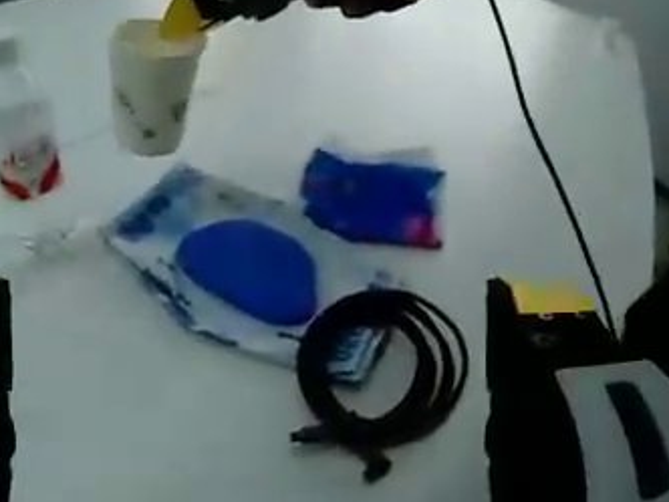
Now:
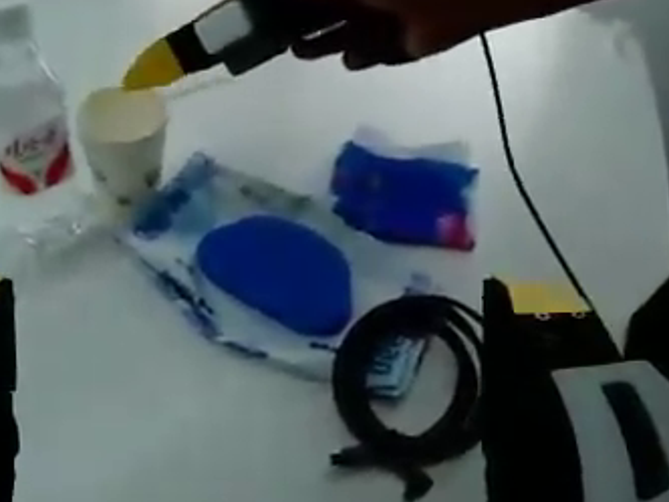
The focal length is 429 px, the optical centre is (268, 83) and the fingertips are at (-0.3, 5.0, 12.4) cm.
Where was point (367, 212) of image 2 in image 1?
[335, 214]
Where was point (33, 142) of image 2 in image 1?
[27, 154]
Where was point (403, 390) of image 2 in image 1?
[362, 375]
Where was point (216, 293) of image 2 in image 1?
[194, 288]
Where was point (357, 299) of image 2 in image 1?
[322, 293]
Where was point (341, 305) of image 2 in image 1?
[307, 298]
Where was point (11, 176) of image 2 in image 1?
[8, 184]
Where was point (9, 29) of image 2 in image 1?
[7, 48]
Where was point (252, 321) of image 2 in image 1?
[226, 313]
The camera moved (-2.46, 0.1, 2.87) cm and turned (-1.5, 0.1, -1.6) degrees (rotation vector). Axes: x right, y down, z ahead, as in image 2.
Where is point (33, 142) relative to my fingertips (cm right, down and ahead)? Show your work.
In image 1: (27, 154)
Lens distortion: too large to triangulate
Depth by eye ≈ 21.7 cm
Right of the camera ≈ -13.4 cm
Down from the camera ≈ 3.4 cm
From the fingertips = (right, down, depth) - fingertips = (-13.4, 3.4, 21.7) - (-0.3, 5.0, 12.4) = (-13.1, -1.6, 9.3) cm
Between the fingers? no
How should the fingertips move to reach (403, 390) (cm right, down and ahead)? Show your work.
In image 1: (362, 375)
Lens distortion: too large to triangulate
Depth by eye ≈ 19.3 cm
Right of the camera ≈ 7.9 cm
Down from the camera ≈ 17.8 cm
From the fingertips = (right, down, depth) - fingertips = (7.9, 17.8, 19.3) - (-0.3, 5.0, 12.4) = (8.2, 12.8, 6.9) cm
Between the fingers? no
